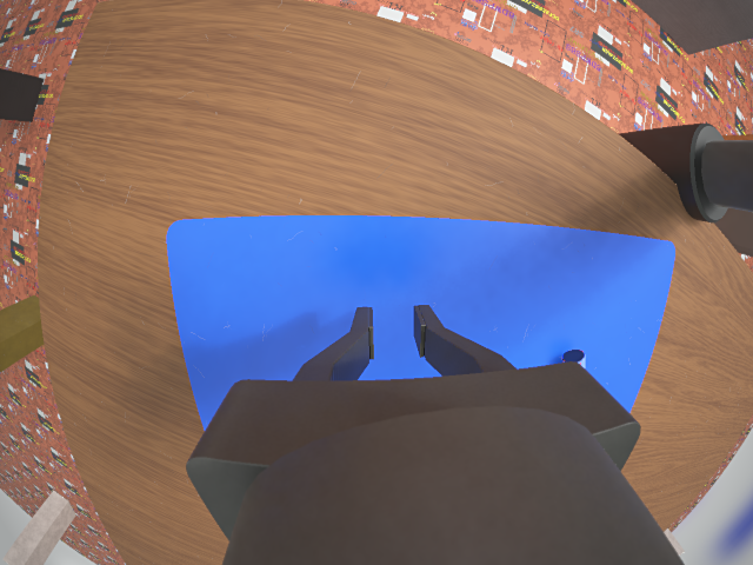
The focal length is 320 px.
**Question:** Tell me how far the end effector's fingertips are from the spot at pixel x=379, y=239.
[A] 2.6 cm [B] 1.3 cm [C] 5.3 cm [D] 0.6 cm
**Answer:** C

**Question:** Should you shift left or right to be lined up with the spot at pixel x=135, y=471?
[A] left [B] right
**Answer:** A

**Question:** Is the gripper going to be short of the spot at pixel x=321, y=88 even after moving 7 cm in the direction it points?
[A] Yes [B] No
**Answer:** B

**Question:** In the image from the wrist camera, what shift lines the gripper up on the spot at pixel x=321, y=88?
[A] 3.9 cm left, then 12.3 cm up [B] 3.9 cm right, then 12.3 cm down [C] 3.9 cm left, then 12.3 cm down [D] 3.9 cm right, then 12.3 cm up
**Answer:** A

**Question:** If we only count the gripper's forward direction, how far is the spot at pixel x=135, y=471 from the fingertips?
[A] 2.0 cm [B] 4.9 cm [C] 3.1 cm
**Answer:** C

